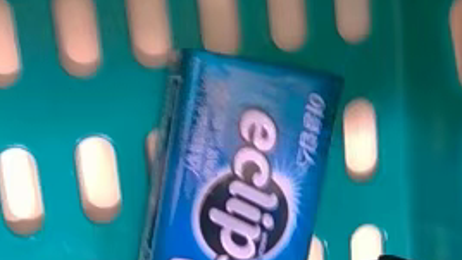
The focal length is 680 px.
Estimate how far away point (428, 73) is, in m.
0.171
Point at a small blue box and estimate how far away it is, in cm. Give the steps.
Location: (245, 128)
Edge pixels: (149, 205), (308, 237)
Size in pixels = √((308 - 149)² + (237 - 205)²) = 162 px
Real size ≈ 3.9 cm
Distance = focal length · real size / size in pixels = 680 · 3.9 / 162 = 16.4 cm
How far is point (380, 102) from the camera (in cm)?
18.1
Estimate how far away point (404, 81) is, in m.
0.179
